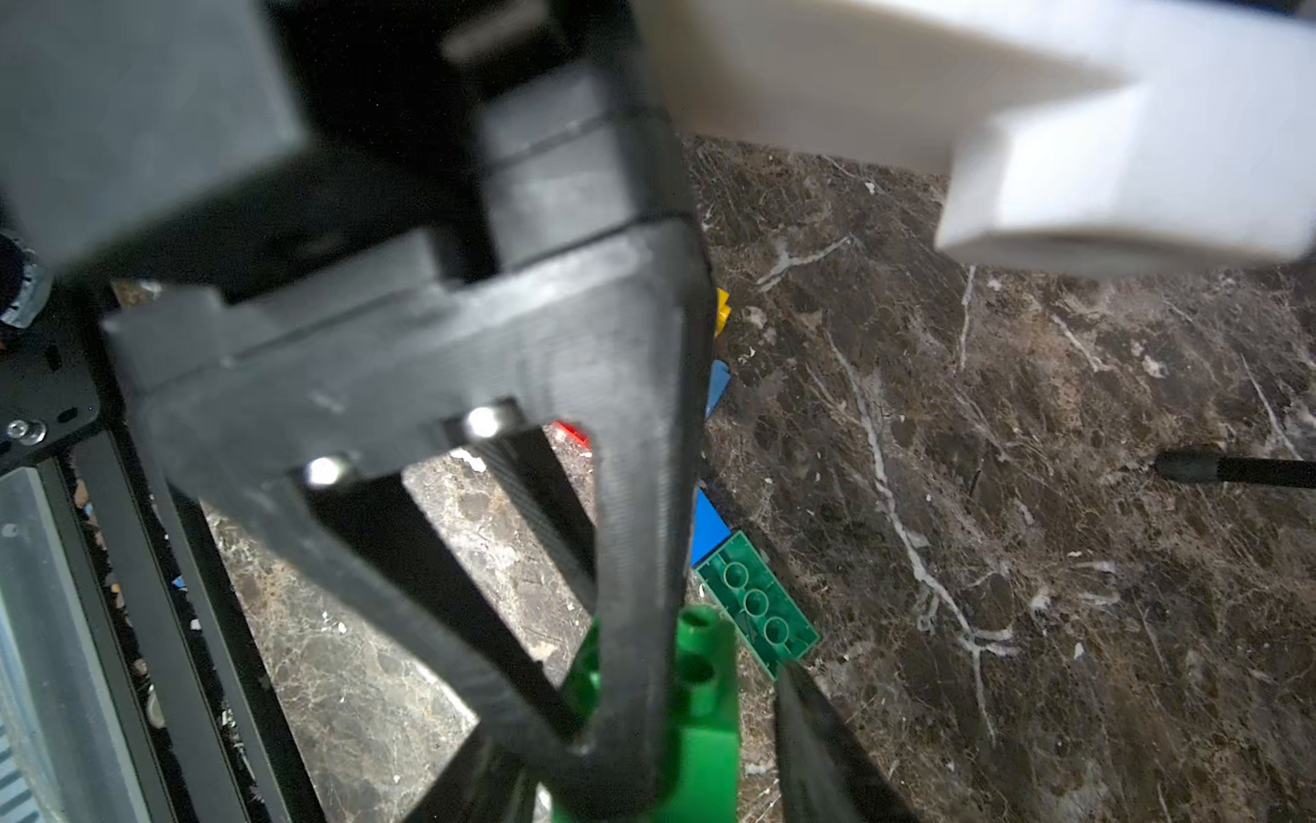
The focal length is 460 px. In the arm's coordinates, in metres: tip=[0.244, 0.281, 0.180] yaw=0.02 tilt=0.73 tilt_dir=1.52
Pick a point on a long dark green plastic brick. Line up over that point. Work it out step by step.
Long dark green plastic brick: at (774, 627)
Where the gripper would land: (654, 686)
Error right in the picture ≈ 0.074 m
Error up in the picture ≈ -0.008 m, after correcting for the viewing angle (in raw pixels, the point is above the landing spot)
Picture right, in the arm's axes = (cos(yaw), sin(yaw)) = (cos(0.02), sin(0.02)) = (1.000, 0.020)
Picture up, in the arm's axes = (-sin(yaw), cos(yaw)) = (-0.020, 1.000)
Move = error right × picture right + error up × picture up = 0.074 × (1.000, 0.020) + (-0.008) × (-0.020, 1.000) = (0.074, -0.007) m
Goal = tip + move = (0.244, 0.281) + (0.074, -0.007) = (0.318, 0.274) m
Length of the move = √(0.074² + (-0.007)²) = 0.074 m
Lined up already (within 0.02 m)? 0.074 ≥ 0.02, so no
